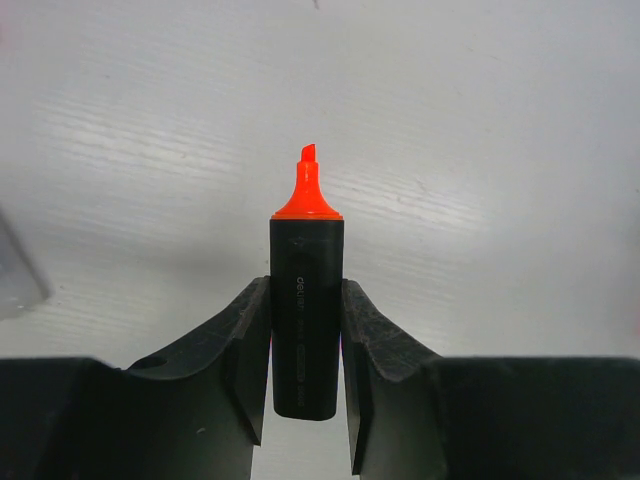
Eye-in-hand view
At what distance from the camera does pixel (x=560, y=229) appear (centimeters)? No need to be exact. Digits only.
26

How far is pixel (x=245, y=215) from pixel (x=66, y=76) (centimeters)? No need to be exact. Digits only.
11

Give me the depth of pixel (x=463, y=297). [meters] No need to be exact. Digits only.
0.25

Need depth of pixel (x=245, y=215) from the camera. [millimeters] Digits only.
212

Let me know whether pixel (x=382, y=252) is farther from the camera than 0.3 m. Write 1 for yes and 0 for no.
0

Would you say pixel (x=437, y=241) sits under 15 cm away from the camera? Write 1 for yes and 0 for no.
0

